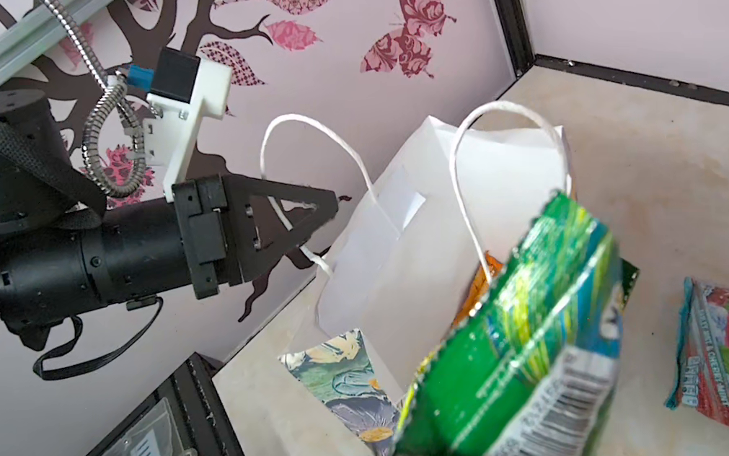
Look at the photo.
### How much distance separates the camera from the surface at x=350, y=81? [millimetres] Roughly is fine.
727 mm

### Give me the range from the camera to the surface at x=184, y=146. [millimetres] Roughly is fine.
315 mm

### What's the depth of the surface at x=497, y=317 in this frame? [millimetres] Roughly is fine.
91 mm

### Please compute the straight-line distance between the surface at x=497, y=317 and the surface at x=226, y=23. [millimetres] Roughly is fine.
611 mm

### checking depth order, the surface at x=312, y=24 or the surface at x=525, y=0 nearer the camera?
the surface at x=312, y=24

